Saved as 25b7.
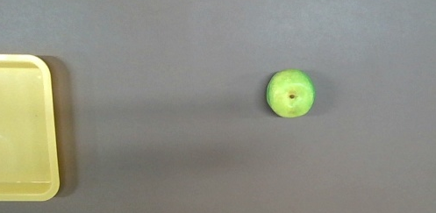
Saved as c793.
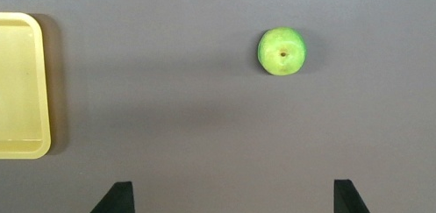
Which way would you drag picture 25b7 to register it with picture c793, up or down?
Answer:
Up.
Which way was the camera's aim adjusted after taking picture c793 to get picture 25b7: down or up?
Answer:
Up.
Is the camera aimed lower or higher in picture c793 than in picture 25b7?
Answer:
Lower.
